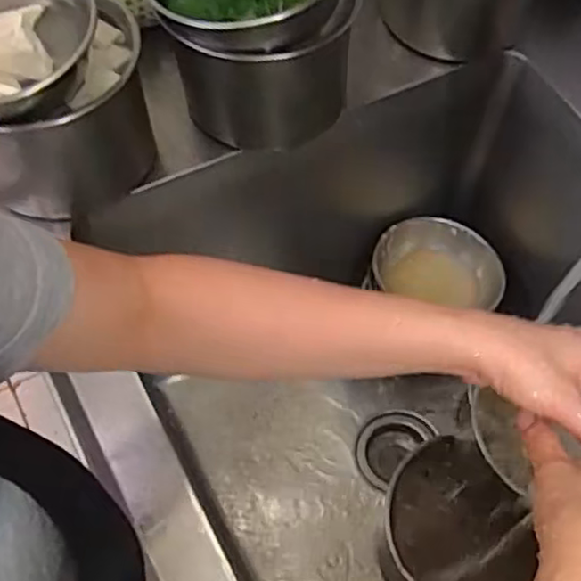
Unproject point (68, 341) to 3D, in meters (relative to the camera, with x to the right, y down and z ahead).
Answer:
(-0.117, 0.030, 0.361)

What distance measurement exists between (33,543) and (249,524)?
596mm

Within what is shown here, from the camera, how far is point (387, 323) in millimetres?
375

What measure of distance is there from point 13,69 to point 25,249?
27.5 centimetres

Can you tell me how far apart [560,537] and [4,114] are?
462mm

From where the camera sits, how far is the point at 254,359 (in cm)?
39.1

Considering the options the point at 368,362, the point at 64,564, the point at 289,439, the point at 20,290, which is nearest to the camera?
the point at 64,564

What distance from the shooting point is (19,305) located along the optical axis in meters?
0.300

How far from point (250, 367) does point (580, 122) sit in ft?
1.617

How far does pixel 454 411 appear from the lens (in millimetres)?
885

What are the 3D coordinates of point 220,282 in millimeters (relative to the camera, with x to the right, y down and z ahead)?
(-39, -2, 389)

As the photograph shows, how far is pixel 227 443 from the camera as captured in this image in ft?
2.840

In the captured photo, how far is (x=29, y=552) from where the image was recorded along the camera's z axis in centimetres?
24.8

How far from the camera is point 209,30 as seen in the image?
21.10 inches

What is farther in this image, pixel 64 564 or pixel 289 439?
pixel 289 439

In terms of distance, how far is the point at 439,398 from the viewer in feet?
2.928

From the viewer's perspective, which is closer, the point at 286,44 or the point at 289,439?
the point at 286,44

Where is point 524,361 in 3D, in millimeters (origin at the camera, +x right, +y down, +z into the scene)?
(130, 41, 355)

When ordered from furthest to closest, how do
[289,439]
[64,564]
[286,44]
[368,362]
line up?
[289,439], [286,44], [368,362], [64,564]

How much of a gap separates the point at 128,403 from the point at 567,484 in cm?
33.3

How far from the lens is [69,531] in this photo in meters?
0.263

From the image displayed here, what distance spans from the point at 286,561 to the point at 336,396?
229mm
